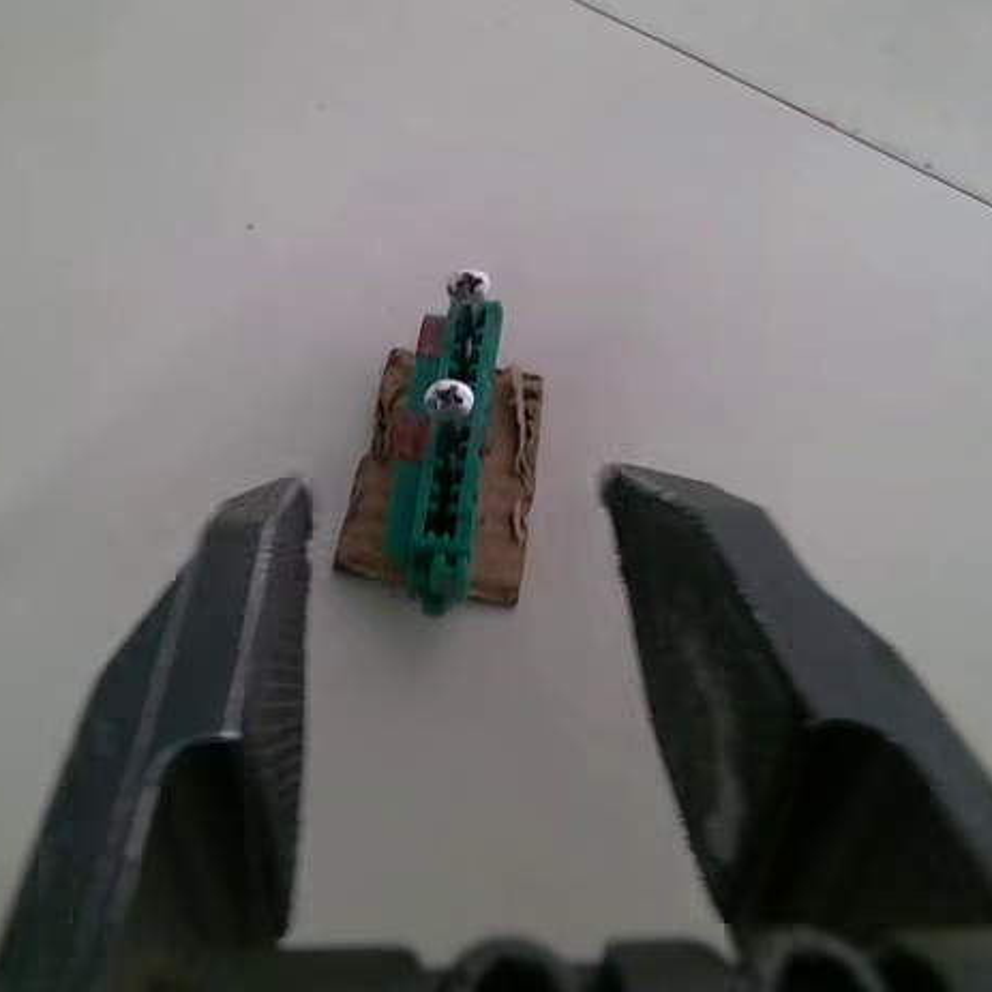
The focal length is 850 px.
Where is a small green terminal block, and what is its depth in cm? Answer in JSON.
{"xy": [440, 455], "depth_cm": 12.6}
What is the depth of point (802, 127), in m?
0.18
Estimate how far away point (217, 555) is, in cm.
7.5
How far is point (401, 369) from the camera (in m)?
0.14
